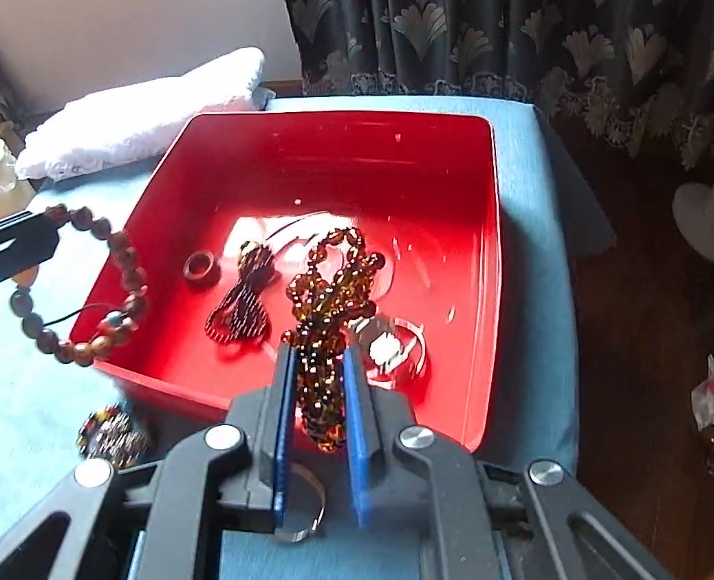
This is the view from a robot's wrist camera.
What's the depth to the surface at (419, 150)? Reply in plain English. The surface at (419, 150) lies at roughly 31.4 centimeters from the camera.
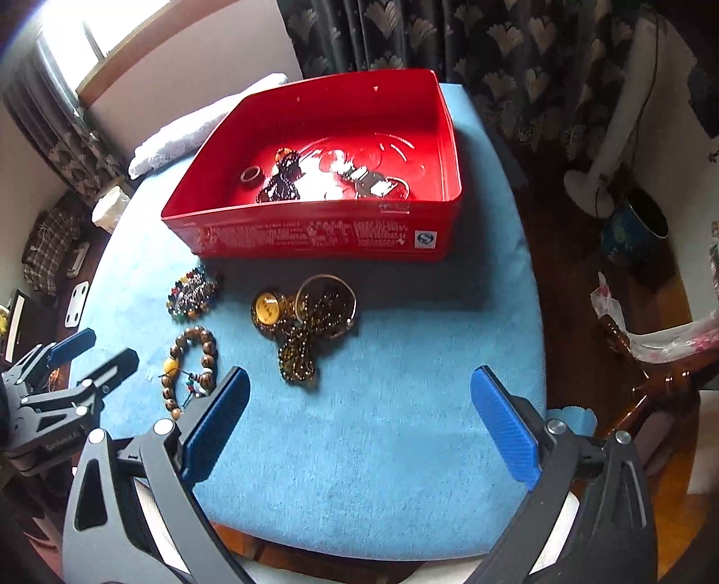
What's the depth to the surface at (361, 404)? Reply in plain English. The surface at (361, 404) lies at roughly 17.1 centimeters from the camera.
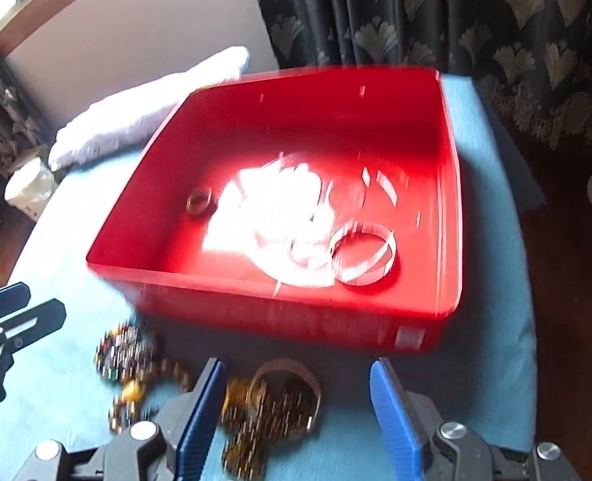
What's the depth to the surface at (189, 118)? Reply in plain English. The surface at (189, 118) lies at roughly 32.7 centimeters from the camera.
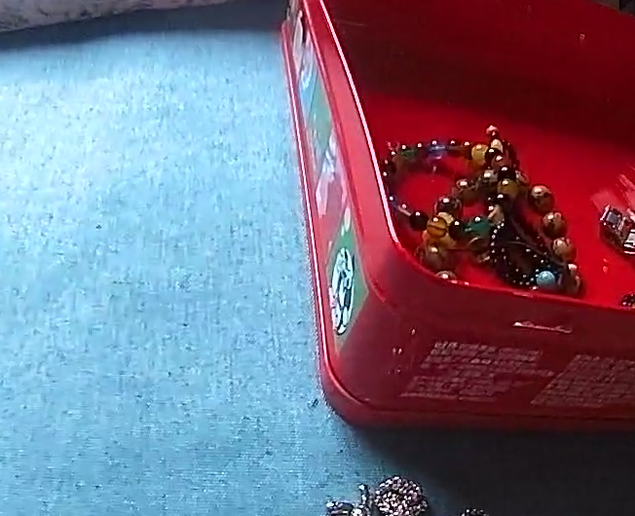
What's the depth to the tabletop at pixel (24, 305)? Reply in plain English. The tabletop at pixel (24, 305) lies at roughly 17.7 centimeters from the camera.
